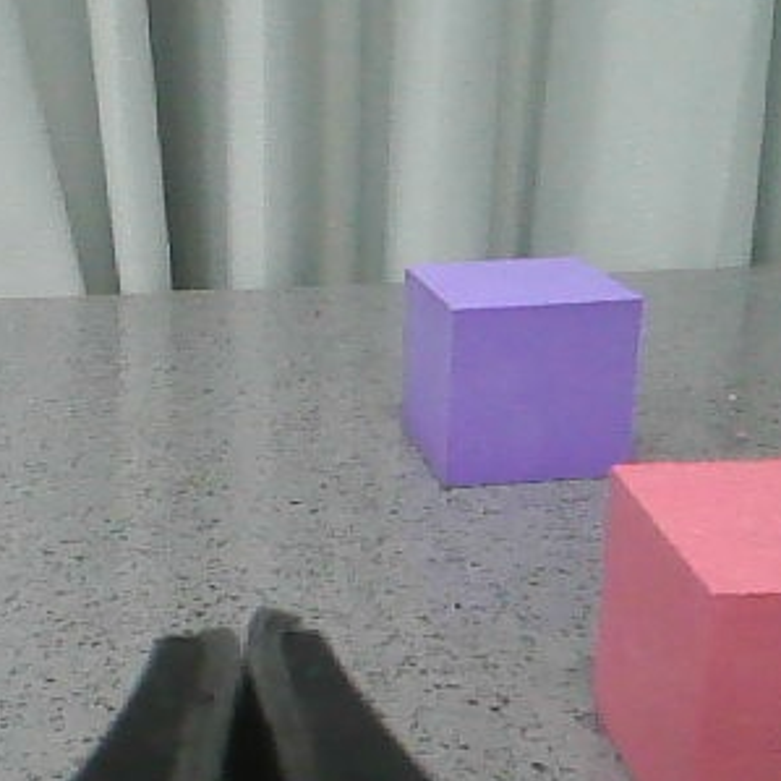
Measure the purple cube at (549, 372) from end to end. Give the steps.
Real size ≈ 7.7 cm
Endpoints: (406, 372), (636, 372)
Size in the image = 636 − 406 = 230 px
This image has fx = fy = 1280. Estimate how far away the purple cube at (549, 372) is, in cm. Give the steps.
Distance = focal length × real size ÷ size in the image = 1280 × 7.7 ÷ 230 = 42.9 cm
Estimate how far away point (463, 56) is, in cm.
63.4
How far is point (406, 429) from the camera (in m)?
0.46
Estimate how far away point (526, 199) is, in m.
0.70
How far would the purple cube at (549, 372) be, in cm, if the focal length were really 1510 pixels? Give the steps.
Distance = focal length × real size ÷ size in the image = 1510 × 7.7 ÷ 230 = 50.6 cm
